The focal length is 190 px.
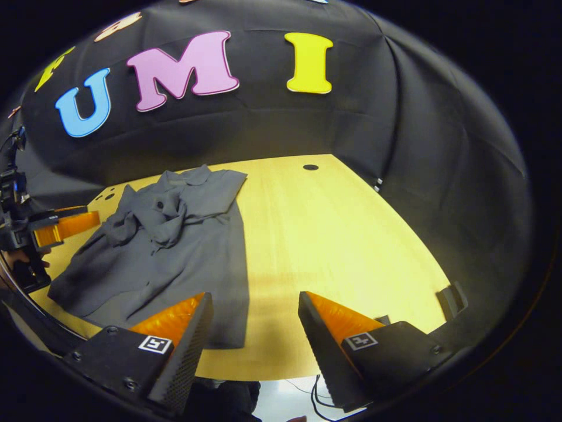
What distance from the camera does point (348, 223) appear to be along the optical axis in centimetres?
36.0

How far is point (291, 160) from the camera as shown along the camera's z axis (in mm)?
666

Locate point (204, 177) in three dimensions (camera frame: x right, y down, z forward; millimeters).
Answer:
(-245, -126, 566)

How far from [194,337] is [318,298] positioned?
0.092 metres

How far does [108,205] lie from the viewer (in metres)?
0.485

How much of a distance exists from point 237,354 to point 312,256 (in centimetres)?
20.0

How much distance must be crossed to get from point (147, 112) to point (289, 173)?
54.3 cm

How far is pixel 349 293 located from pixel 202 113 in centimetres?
66.2

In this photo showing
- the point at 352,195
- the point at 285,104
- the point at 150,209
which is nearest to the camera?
the point at 150,209

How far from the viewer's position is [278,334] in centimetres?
18.3

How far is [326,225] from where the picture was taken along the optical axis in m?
0.357

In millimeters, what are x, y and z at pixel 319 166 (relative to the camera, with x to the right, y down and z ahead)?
(133, -171, 615)

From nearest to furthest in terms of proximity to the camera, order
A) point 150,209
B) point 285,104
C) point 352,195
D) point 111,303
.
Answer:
point 111,303
point 150,209
point 352,195
point 285,104

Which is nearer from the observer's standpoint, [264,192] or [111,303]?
[111,303]

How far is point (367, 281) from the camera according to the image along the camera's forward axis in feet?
0.798

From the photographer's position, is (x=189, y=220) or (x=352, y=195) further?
(x=352, y=195)

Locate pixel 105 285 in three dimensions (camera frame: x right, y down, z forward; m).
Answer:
(-0.311, 0.156, 0.202)

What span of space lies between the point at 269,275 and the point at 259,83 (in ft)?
1.952

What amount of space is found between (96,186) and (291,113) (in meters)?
0.965

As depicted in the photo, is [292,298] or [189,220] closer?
[292,298]

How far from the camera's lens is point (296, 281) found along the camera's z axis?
25.5 centimetres

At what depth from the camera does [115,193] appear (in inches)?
22.48

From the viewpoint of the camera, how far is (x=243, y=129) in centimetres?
58.4
